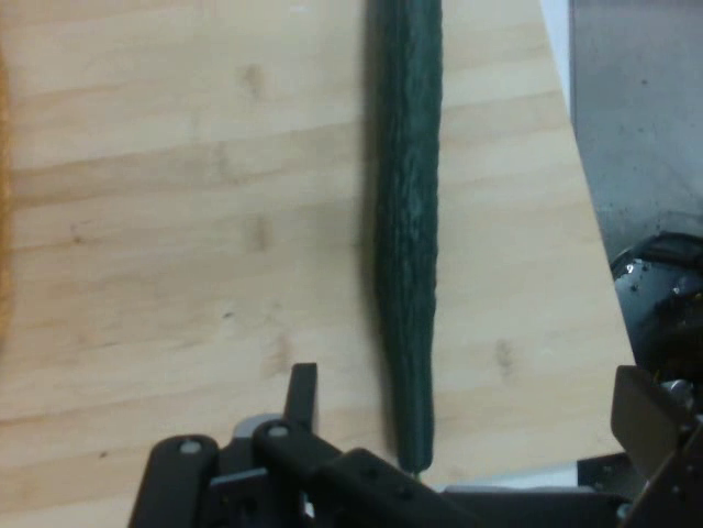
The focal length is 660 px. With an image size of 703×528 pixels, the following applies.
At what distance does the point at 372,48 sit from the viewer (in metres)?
0.419

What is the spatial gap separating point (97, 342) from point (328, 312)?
13.0cm

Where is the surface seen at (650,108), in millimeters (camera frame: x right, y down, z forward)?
(490, -255, 1101)

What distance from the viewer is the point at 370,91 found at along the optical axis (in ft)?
1.351

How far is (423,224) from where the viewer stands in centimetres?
35.8

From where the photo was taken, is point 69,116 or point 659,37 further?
point 659,37

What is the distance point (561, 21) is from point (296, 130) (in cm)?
18.7

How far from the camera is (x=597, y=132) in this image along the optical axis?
109.0 cm

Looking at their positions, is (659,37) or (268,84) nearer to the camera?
(268,84)

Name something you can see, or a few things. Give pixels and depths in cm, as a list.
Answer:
- board (165, 220): 39.0 cm

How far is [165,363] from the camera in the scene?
37.1cm

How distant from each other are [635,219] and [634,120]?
6.74 inches

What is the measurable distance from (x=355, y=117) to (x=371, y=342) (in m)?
0.139

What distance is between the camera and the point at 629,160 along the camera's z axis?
3.537 ft

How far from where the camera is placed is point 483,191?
1.306 feet

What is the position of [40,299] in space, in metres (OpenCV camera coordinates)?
(-0.176, 0.021, 0.378)

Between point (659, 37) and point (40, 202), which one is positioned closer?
point (40, 202)

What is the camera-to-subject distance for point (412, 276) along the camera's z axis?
1.180ft
